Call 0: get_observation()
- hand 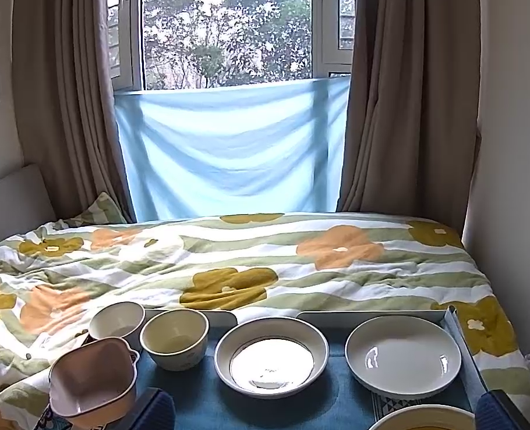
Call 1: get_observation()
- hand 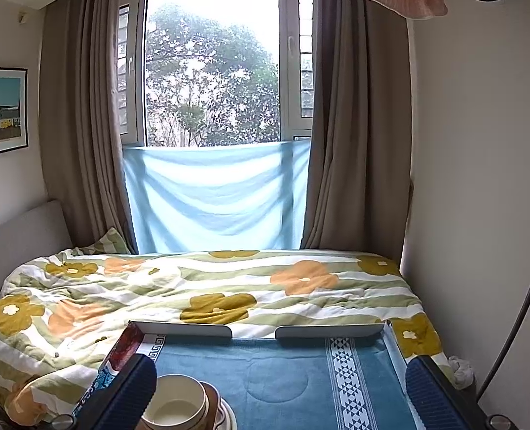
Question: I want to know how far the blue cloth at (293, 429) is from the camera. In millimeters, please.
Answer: Approximately 375 millimeters.

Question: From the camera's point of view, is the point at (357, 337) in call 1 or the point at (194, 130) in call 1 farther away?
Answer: Probably the point at (194, 130) in call 1.

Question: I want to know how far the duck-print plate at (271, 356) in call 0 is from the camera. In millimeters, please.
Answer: Approximately 483 millimeters.

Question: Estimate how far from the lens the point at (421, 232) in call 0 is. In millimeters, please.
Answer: The point at (421, 232) in call 0 sits about 1156 millimeters away.

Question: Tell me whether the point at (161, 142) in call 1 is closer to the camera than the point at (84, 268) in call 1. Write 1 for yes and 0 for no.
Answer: 0

